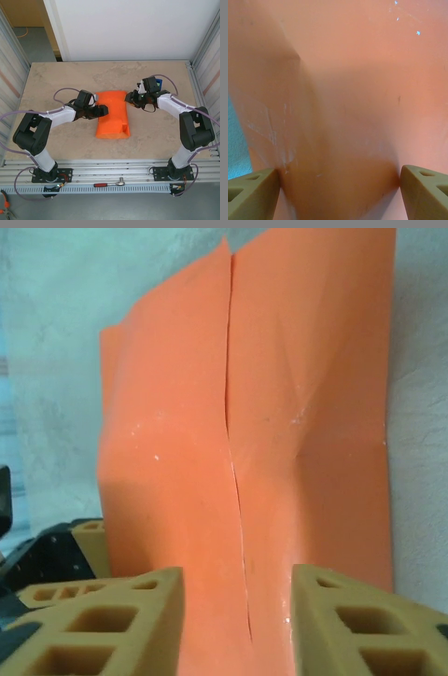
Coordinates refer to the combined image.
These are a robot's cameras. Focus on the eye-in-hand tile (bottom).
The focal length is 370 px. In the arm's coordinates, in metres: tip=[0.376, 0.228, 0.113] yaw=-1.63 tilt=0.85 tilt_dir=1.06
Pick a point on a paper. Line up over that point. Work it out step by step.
Paper: pixel (295, 415)
Where the gripper would land: (402, 504)
Gap right in the picture: about -0.017 m
Gap up in the picture: about 0.041 m
Picture right, in the arm's axes = (cos(yaw), sin(yaw)) = (cos(-1.63), sin(-1.63)) = (-0.059, -0.998)
Picture up, in the arm's axes = (-sin(yaw), cos(yaw)) = (0.998, -0.059)
Move = gap right * picture right + gap up * picture up = -0.017 * (-0.059, -0.998) + 0.041 * (0.998, -0.059) = (0.042, 0.015) m
Target = tip + move = (0.376, 0.228) + (0.042, 0.015) = (0.418, 0.243) m
Length of the move = sqrt(0.042^2 + 0.015^2) = 0.045 m
Lined up already (within 0.02 m)? 0.045 >= 0.02, so no
